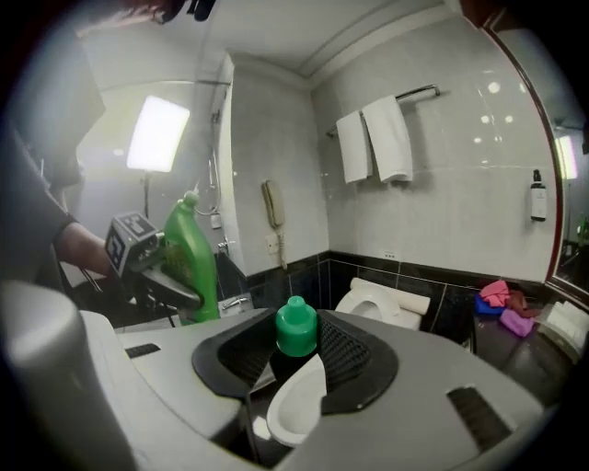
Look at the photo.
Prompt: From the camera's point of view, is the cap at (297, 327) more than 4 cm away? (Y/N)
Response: Y.

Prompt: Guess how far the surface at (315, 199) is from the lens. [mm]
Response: Around 839 mm.

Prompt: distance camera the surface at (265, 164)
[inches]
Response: Approximately 25.1 in.

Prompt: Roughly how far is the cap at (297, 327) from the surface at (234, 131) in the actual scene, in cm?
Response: Somewhere around 76.9 cm.

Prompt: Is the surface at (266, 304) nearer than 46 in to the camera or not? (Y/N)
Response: Y.

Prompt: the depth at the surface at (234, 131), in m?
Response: Roughly 0.528 m.

